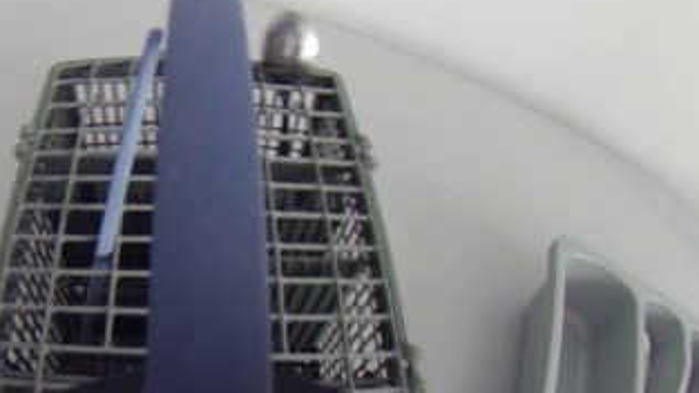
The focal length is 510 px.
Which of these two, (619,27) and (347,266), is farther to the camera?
(619,27)

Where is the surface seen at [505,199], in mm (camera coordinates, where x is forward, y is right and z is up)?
(439, 140, -1)

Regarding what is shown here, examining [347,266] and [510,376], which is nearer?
[347,266]

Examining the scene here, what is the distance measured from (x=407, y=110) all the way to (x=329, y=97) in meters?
0.240

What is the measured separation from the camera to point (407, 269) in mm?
356

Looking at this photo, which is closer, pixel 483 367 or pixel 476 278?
pixel 483 367

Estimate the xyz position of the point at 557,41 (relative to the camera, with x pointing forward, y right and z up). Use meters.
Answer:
(0.507, 0.235, 0.167)

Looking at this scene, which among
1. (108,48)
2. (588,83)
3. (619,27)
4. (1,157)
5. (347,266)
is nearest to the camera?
(347,266)

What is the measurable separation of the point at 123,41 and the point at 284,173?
311 millimetres

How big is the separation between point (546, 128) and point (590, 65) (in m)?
0.091

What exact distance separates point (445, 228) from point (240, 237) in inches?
12.82

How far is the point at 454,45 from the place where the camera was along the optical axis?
541 millimetres

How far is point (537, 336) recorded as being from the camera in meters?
0.321

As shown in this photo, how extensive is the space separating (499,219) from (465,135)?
0.097 meters

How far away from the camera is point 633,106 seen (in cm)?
53.4

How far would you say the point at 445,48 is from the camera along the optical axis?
0.545 metres

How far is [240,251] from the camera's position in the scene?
0.264ft

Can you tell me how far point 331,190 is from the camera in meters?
0.200

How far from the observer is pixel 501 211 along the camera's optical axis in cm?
42.7

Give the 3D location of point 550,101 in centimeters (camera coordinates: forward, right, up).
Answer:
(56.1, 24.2, 11.1)

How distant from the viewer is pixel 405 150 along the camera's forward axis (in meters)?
0.435

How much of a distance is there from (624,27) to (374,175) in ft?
1.111

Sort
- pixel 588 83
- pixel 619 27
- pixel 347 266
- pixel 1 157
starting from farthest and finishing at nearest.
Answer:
pixel 588 83 → pixel 619 27 → pixel 1 157 → pixel 347 266
